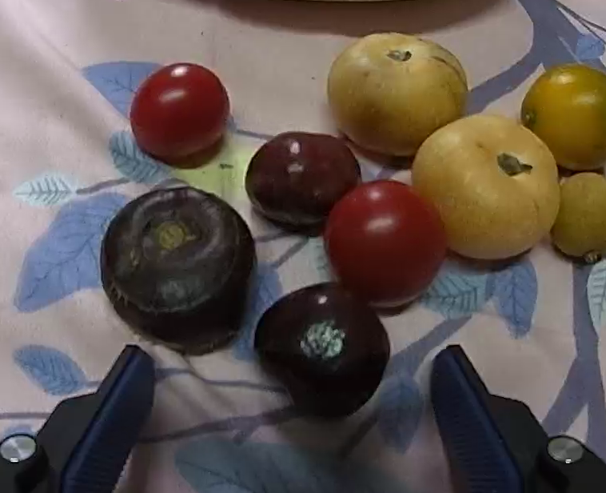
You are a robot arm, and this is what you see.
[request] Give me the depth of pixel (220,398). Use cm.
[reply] 11.7cm.
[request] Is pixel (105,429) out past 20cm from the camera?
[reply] No.
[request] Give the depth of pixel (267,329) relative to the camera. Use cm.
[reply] 11.4cm.
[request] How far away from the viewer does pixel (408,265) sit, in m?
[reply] 0.117m.
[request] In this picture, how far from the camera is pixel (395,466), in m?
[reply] 0.110m.
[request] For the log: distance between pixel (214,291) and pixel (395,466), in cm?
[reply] 6.1cm.
